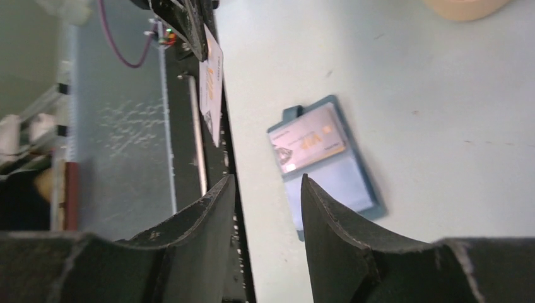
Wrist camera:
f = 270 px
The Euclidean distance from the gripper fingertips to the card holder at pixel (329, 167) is 18.9 cm.
